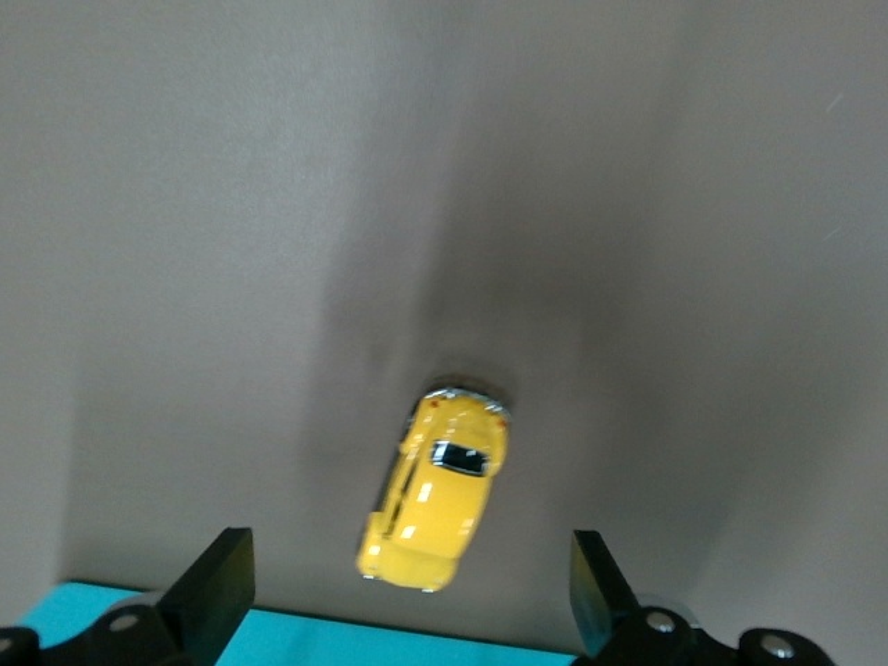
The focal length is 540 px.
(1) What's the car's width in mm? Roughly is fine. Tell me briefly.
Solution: 45 mm
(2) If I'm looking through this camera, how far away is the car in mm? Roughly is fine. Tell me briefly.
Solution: Somewhere near 229 mm.
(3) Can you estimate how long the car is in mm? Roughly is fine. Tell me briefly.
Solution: Maybe 97 mm.
